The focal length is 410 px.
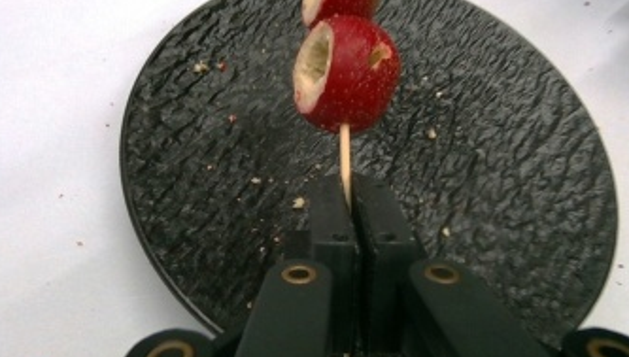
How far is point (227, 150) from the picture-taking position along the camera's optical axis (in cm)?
17.1

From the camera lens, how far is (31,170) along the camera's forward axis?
16.9cm

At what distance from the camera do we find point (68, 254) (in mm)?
155

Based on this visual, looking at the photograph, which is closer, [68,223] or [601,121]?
[68,223]

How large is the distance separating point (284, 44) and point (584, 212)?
155mm

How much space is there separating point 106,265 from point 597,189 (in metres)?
0.20

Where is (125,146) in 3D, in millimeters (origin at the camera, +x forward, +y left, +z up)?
(154, 72, 12)

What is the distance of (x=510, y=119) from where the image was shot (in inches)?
7.86

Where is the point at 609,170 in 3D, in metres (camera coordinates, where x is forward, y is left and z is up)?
(0.181, -0.129, 0.003)

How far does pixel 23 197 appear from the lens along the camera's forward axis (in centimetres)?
16.3

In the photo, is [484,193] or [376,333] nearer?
[376,333]

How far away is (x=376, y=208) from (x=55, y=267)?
5.14 inches

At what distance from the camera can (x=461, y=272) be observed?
72 mm

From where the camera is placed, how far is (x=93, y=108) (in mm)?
188

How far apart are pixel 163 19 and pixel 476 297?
0.22m

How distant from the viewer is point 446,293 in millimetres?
66

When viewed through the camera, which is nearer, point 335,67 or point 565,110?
point 335,67

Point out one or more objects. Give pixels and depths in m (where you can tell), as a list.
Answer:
- black textured plate [509, 193]: 0.181 m
- thin wooden skewer [344, 152]
